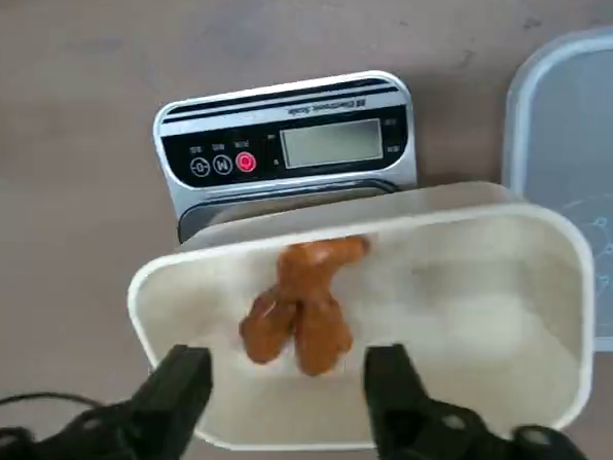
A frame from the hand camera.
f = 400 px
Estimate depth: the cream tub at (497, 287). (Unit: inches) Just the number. 8.3
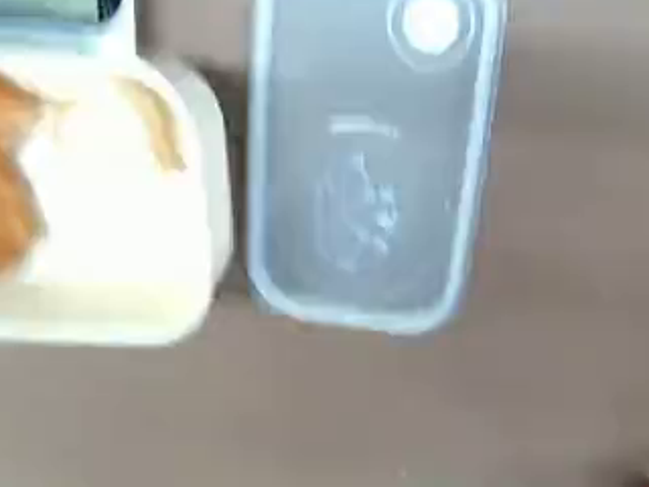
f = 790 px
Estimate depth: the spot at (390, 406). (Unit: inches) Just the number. 17.2
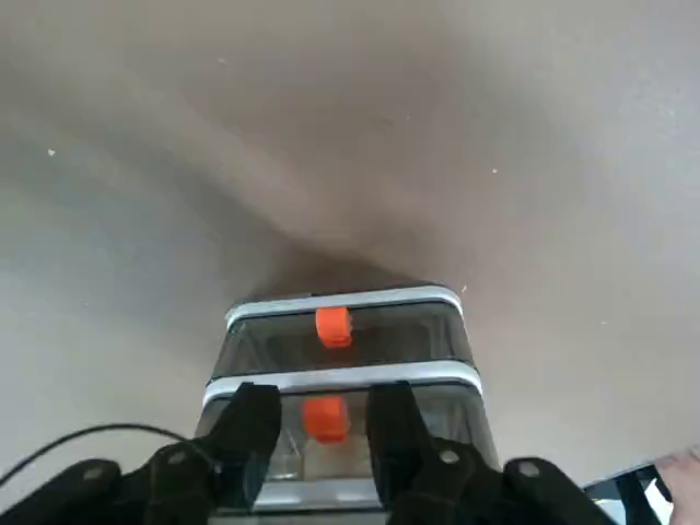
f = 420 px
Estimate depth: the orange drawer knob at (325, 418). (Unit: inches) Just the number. 6.3
